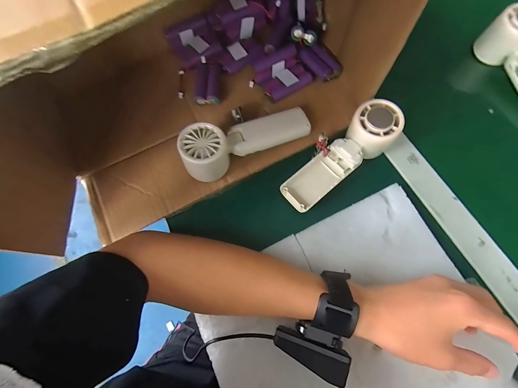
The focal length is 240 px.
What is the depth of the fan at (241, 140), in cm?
30.6
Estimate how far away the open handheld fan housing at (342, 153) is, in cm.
31.1
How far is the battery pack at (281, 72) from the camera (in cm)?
35.1
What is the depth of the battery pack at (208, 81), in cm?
35.8
